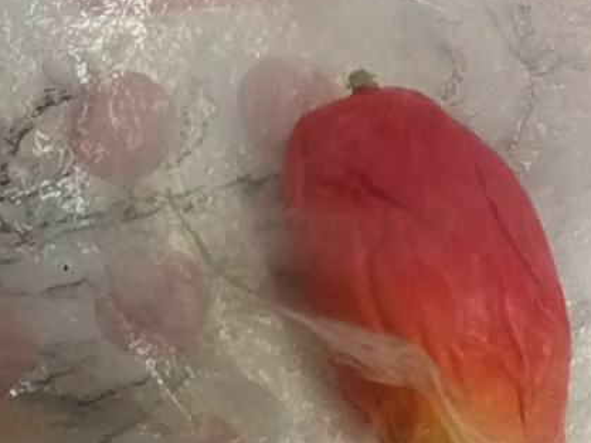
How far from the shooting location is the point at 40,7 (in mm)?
95

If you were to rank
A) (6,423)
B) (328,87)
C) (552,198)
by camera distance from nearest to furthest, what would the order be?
(6,423), (328,87), (552,198)

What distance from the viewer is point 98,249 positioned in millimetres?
99

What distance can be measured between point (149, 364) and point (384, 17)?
0.362ft

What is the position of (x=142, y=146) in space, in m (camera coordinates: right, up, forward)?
(-0.034, 0.017, 0.103)

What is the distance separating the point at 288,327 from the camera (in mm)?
113

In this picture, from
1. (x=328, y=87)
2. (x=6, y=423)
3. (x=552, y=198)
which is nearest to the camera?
(x=6, y=423)

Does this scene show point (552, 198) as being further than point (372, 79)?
Yes

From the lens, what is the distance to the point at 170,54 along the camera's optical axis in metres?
0.11

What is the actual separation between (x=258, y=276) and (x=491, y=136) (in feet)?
0.28

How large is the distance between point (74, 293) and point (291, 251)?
0.169ft

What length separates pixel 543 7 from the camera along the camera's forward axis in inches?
6.01

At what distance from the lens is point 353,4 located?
12.4cm

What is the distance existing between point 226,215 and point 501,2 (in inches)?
4.73

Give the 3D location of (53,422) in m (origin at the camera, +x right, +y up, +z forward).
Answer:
(-0.056, -0.045, 0.093)

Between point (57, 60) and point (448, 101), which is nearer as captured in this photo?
point (57, 60)

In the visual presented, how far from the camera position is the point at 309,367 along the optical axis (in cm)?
11.5

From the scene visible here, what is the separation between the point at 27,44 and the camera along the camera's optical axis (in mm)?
94

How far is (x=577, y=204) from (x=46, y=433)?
0.589ft

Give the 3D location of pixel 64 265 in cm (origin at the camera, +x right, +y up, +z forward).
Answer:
(-5.1, -0.9, 9.6)

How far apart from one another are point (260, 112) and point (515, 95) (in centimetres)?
8.8

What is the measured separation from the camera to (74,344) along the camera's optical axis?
96 millimetres

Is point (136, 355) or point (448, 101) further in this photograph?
point (448, 101)
